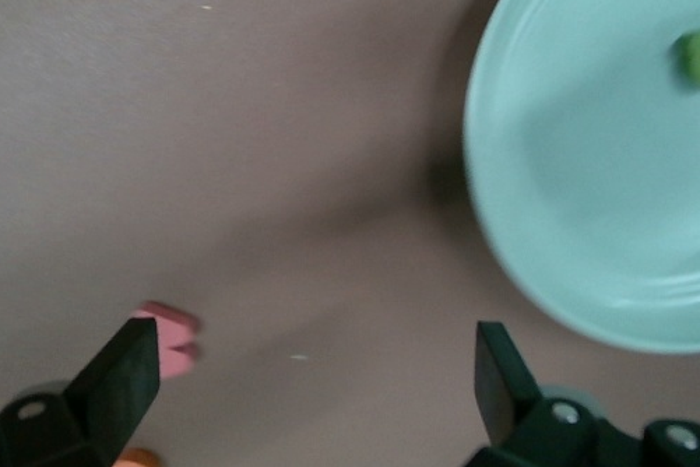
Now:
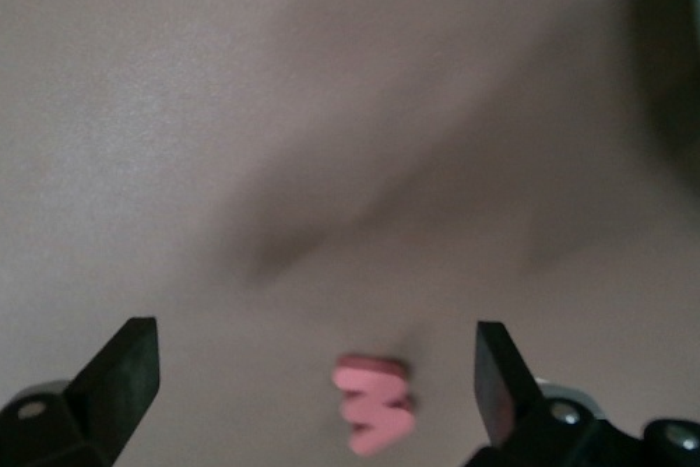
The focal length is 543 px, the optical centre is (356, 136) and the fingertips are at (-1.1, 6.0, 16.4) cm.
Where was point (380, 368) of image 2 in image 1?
[171, 316]
